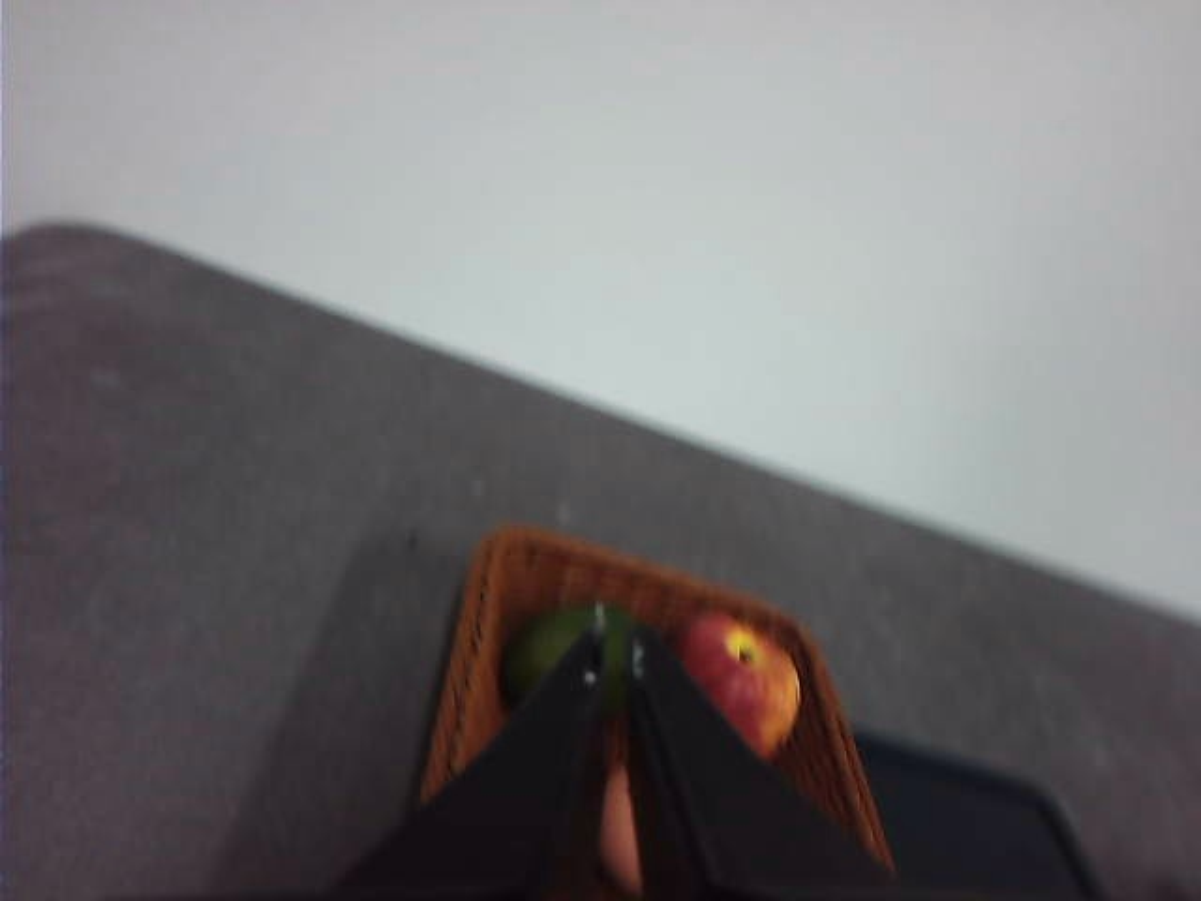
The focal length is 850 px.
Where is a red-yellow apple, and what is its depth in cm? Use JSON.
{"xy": [744, 671], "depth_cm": 39.9}
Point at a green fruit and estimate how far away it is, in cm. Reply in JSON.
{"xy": [532, 656], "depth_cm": 39.3}
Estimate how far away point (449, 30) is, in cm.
62.8
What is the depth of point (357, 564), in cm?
48.0
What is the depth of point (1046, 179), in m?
0.68
